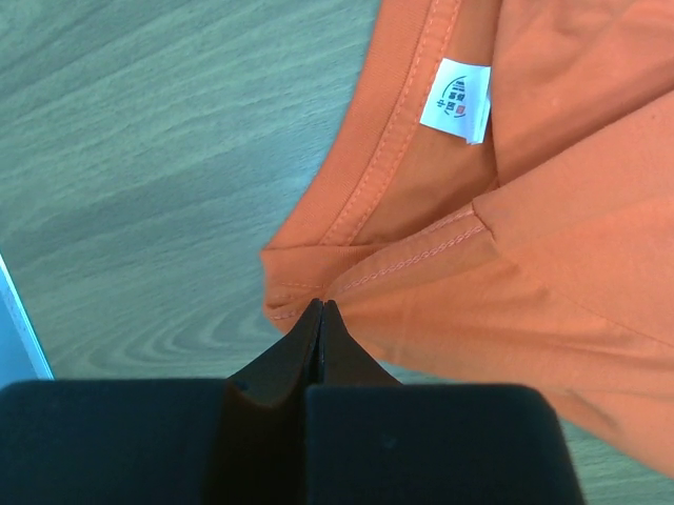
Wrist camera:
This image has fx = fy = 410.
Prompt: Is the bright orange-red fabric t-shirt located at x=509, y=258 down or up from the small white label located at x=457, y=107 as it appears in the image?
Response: down

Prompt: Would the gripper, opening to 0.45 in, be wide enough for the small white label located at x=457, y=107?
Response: no

